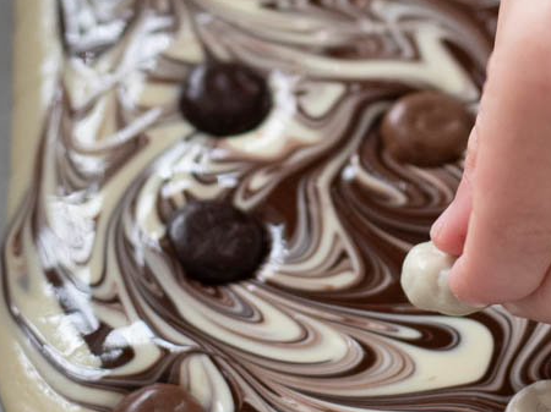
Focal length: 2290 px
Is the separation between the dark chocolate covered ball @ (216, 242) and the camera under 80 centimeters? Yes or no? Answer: yes
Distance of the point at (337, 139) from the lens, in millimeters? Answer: 407 millimeters
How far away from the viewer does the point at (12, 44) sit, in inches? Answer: 17.2 inches
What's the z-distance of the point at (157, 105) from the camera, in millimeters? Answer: 414 millimeters
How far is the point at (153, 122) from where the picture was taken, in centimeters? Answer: 41.1 centimeters
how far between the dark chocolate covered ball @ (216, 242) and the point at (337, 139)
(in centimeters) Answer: 3.1 centimeters
